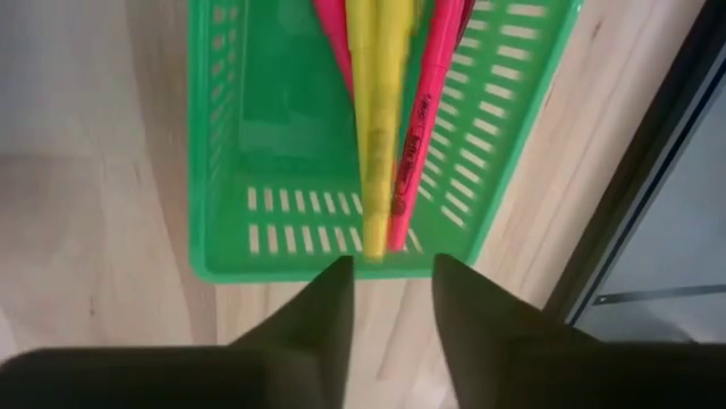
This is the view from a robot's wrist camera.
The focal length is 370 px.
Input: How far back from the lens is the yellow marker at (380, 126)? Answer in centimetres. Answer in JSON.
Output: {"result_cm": 13}
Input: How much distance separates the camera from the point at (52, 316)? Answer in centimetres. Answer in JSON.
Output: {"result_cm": 18}
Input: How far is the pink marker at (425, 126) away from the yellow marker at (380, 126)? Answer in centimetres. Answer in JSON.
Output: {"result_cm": 2}
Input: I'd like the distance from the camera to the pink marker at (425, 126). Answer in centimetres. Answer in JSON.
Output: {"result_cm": 15}
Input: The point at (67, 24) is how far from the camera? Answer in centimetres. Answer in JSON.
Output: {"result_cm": 13}
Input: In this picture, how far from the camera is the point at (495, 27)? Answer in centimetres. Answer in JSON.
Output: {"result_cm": 14}
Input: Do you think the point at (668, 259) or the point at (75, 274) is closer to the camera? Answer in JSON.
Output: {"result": "point at (75, 274)"}
